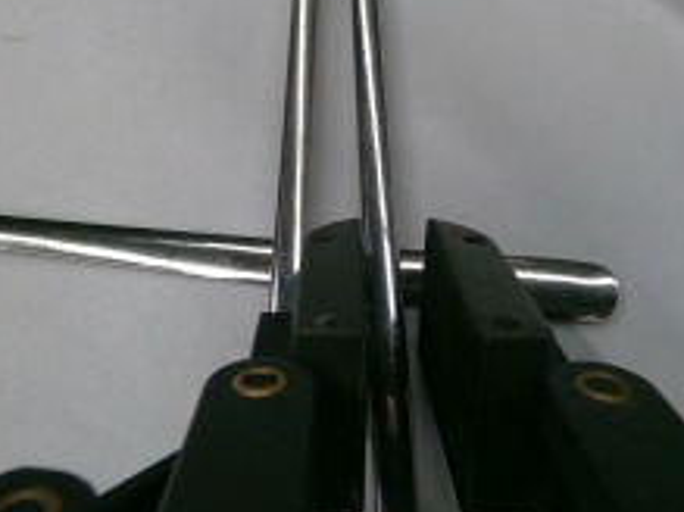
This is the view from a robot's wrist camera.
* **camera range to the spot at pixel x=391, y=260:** 0.097m
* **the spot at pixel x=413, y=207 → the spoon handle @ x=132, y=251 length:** 0.048m
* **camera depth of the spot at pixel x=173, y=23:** 0.127m
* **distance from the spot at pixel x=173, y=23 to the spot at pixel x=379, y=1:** 0.040m
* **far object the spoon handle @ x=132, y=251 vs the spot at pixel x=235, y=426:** The spoon handle @ x=132, y=251
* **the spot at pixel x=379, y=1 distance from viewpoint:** 0.129m
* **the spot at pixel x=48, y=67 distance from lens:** 0.125m
